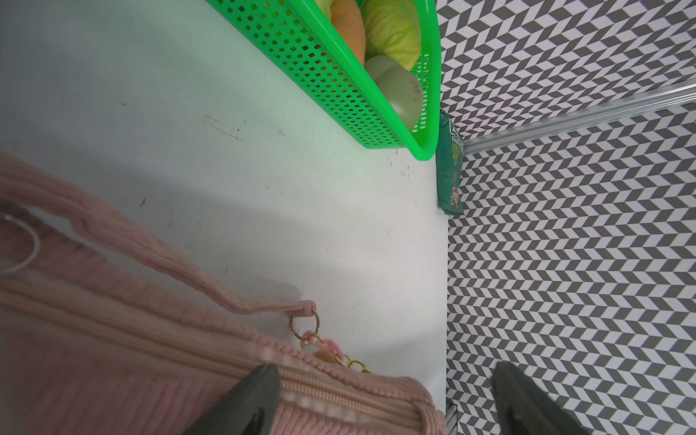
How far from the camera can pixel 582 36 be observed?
45.7 cm

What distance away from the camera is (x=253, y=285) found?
220mm

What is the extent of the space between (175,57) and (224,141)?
61mm

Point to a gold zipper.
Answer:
(339, 396)

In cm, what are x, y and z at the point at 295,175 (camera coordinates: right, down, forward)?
(-6.8, -5.1, 27.0)

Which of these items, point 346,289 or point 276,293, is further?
point 346,289

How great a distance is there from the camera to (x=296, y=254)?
264 millimetres

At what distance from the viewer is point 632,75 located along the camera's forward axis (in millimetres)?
529

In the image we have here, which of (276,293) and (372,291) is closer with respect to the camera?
(276,293)

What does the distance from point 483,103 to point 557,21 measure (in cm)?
22.0

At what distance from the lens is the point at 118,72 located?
0.510ft

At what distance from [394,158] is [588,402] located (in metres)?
0.717

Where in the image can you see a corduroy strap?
[169,256]

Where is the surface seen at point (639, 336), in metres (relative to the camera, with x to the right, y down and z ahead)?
(0.642, 0.237, 0.552)

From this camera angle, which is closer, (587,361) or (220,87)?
(220,87)

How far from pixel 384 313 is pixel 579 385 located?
1.899 feet

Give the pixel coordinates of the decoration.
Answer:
[322, 346]

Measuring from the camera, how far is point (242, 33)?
8.19 inches

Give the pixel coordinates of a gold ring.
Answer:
[305, 324]

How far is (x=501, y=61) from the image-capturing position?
52.0 cm

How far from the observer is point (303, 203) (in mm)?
277
